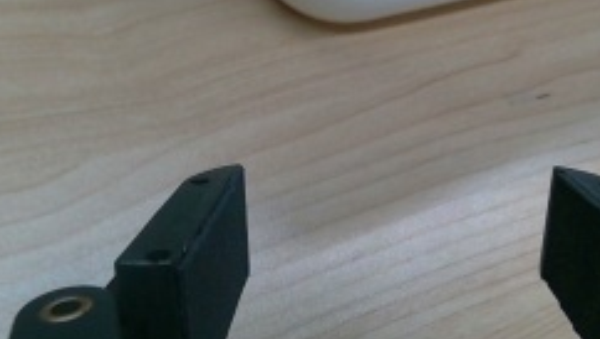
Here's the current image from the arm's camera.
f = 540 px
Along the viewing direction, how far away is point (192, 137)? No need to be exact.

17 centimetres

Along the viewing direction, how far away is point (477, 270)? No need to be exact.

15 centimetres

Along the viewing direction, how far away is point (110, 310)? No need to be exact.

7 centimetres

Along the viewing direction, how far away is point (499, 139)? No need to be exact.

18 centimetres

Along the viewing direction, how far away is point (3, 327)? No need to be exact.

14 centimetres

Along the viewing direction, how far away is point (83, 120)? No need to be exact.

17 centimetres

